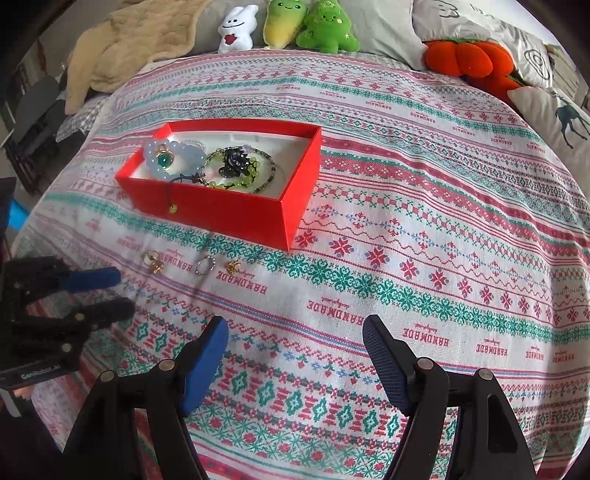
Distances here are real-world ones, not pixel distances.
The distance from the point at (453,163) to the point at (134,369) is 39.4 cm.
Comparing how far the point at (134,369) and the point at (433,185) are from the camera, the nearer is the point at (134,369).
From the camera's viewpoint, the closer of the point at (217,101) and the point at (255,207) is the point at (255,207).
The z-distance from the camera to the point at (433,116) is 25.0 cm.
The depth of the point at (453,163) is 21.9 cm.
